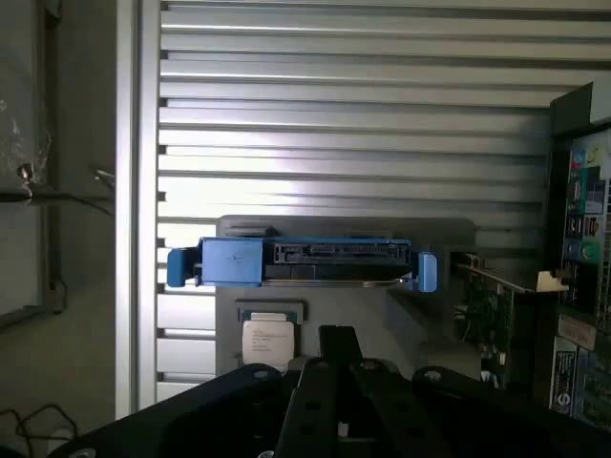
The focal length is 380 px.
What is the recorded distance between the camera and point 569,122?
0.278m

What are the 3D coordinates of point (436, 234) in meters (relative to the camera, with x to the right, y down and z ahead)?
(0.112, 0.001, 0.317)

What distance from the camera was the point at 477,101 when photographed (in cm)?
31.4

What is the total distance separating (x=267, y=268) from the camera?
0.167 m

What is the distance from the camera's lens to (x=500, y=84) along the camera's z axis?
12.31 inches

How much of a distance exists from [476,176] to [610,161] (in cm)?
8.9

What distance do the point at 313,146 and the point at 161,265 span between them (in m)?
0.168

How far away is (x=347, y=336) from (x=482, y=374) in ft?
0.525

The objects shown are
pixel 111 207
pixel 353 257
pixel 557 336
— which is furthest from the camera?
pixel 111 207

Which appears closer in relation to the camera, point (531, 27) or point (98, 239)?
point (531, 27)

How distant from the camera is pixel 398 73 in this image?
0.315 meters

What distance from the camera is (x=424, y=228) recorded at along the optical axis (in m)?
0.317

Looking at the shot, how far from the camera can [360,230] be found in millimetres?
320

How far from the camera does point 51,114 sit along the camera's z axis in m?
1.087

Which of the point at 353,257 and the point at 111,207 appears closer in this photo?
the point at 353,257

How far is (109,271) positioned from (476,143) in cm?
113.3

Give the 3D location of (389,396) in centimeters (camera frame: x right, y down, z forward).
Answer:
(2.0, 3.9, 8.9)

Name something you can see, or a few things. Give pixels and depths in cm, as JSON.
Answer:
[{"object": "expansion card", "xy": [488, 304], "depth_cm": 25.8}]
